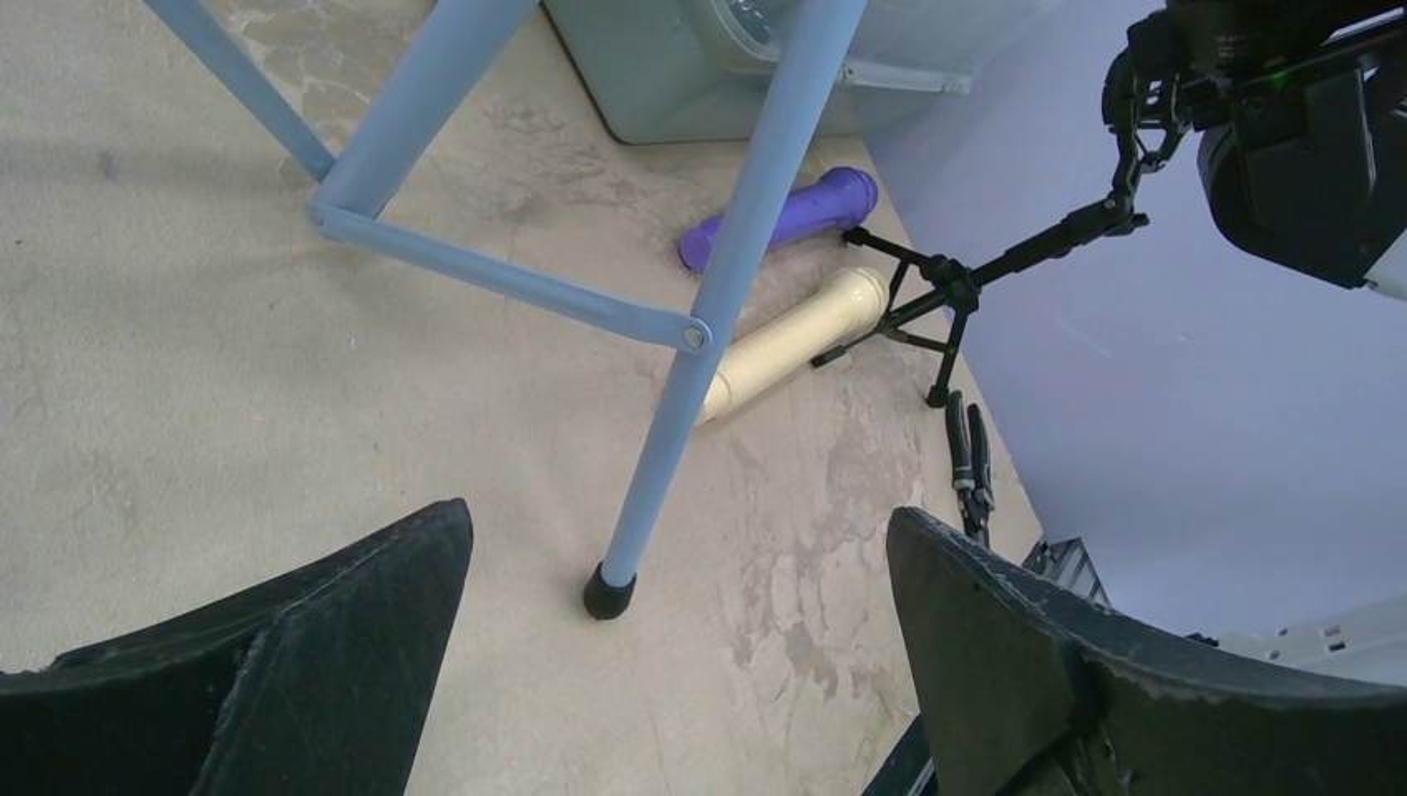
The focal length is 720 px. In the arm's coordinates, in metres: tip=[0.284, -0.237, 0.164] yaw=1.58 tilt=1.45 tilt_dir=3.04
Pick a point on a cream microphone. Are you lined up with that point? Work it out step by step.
Cream microphone: at (793, 344)
Going straight down, the gripper lands at: (389, 648)
Offset right in the picture ≈ 0.186 m
Offset up in the picture ≈ 0.205 m
Picture right, in the arm's axes = (cos(yaw), sin(yaw)) = (cos(1.58), sin(1.58)) = (-0.009, 1.000)
Picture up, in the arm's axes = (-sin(yaw), cos(yaw)) = (-1.000, -0.009)
Move = offset right · picture right + offset up · picture up = 0.186 · (-0.009, 1.000) + 0.205 · (-1.000, -0.009) = (-0.207, 0.184) m
New position = tip + move = (0.284, -0.237) + (-0.207, 0.184) = (0.077, -0.053) m
Length of the move = √((-0.207)² + 0.184²) = 0.277 m
Lined up (within 0.02 m)? 0.277 ≥ 0.02, so no
